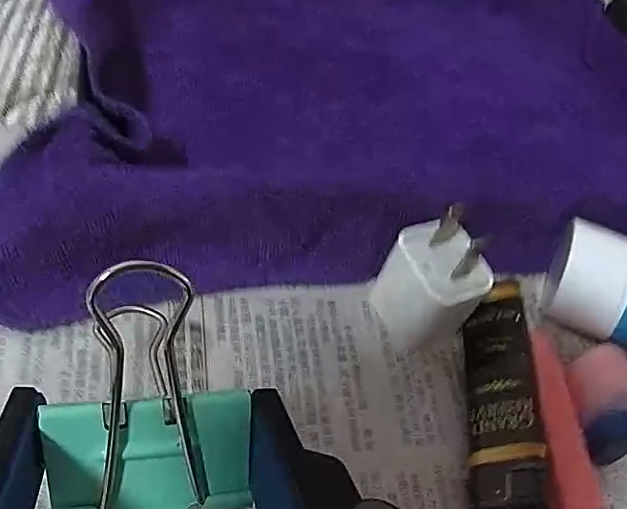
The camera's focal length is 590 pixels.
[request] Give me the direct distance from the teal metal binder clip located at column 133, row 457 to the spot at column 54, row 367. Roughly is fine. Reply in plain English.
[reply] About 57 mm apart.
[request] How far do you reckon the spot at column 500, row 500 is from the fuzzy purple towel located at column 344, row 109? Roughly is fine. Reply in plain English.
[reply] It's about 167 mm.
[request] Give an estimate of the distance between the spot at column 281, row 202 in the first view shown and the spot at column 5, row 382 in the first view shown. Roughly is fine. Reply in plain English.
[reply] I'd say 91 mm.
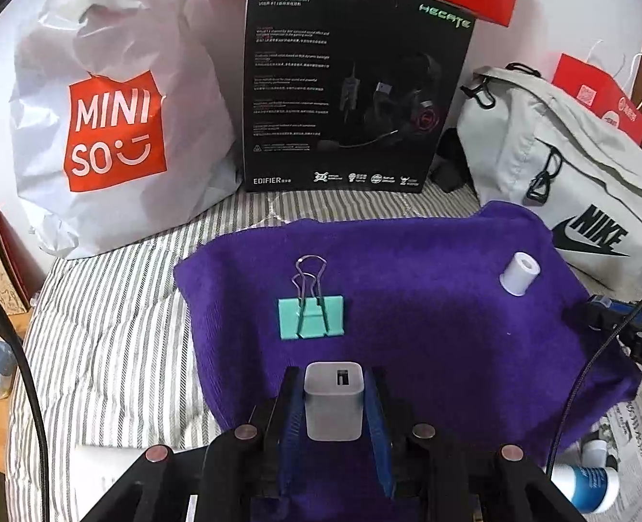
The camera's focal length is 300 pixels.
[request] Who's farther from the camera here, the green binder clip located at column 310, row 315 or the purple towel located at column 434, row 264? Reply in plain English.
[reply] I think the purple towel.
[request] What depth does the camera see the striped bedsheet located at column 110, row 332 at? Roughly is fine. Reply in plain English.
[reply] That's 181 mm.
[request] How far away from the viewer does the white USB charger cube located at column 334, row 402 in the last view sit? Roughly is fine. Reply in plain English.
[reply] The white USB charger cube located at column 334, row 402 in the last view sits about 106 mm away.
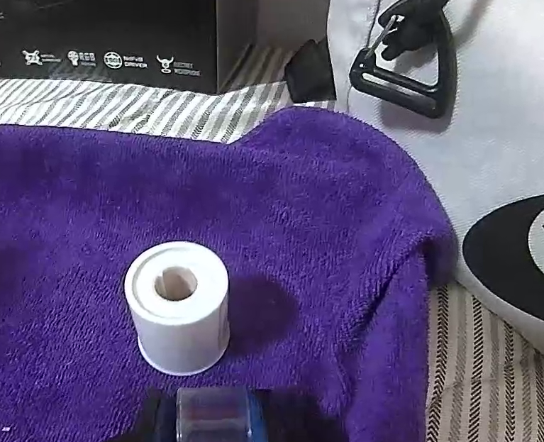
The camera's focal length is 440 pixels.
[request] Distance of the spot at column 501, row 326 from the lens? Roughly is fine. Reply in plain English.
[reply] Around 159 mm.
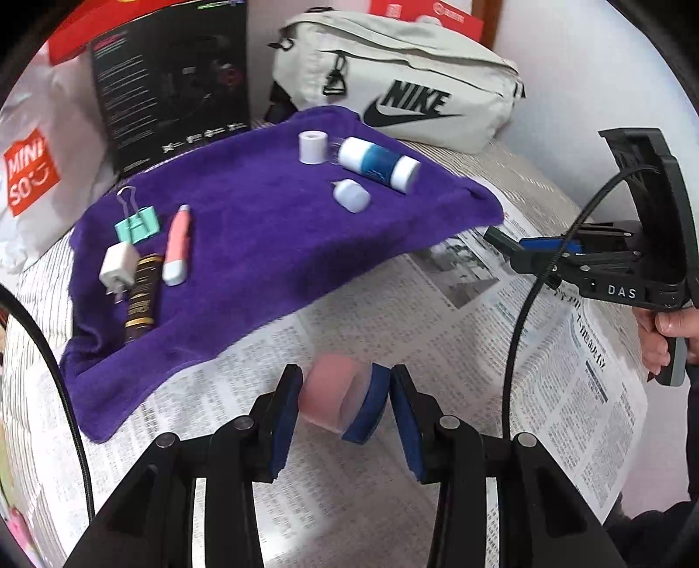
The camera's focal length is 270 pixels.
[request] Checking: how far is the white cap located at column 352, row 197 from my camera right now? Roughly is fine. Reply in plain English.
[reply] Around 207 mm.
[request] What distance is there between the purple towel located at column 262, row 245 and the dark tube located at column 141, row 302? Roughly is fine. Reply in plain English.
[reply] Close to 100 mm.
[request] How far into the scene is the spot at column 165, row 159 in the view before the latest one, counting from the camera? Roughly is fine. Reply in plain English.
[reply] It's roughly 153 mm from the lens.
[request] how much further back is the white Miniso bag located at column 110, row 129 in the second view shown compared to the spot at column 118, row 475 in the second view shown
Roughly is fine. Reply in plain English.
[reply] Depth difference is 41 mm.
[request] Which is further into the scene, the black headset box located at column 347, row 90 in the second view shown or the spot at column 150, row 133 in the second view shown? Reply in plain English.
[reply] The black headset box located at column 347, row 90 in the second view shown, by depth.
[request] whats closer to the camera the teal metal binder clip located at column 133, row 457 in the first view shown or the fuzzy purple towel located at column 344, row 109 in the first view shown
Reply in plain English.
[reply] It looks like the teal metal binder clip is nearer.
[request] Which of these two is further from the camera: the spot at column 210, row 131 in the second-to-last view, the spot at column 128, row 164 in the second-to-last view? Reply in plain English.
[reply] The spot at column 210, row 131 in the second-to-last view is more distant.
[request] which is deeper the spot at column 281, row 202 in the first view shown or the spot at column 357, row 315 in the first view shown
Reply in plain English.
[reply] The spot at column 357, row 315 in the first view shown is more distant.
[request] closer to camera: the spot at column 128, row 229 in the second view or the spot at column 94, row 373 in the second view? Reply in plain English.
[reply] The spot at column 94, row 373 in the second view is nearer the lens.
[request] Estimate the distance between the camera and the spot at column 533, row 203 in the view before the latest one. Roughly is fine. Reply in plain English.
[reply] I'd say 118 mm.
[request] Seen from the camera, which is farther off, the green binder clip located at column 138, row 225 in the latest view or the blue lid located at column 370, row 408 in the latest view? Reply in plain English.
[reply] I'd go with the green binder clip.
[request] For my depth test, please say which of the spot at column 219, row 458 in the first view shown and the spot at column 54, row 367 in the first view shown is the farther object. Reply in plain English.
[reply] The spot at column 54, row 367 in the first view shown, by depth.
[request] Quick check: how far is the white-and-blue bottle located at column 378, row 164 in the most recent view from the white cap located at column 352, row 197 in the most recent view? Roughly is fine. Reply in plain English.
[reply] About 54 mm.
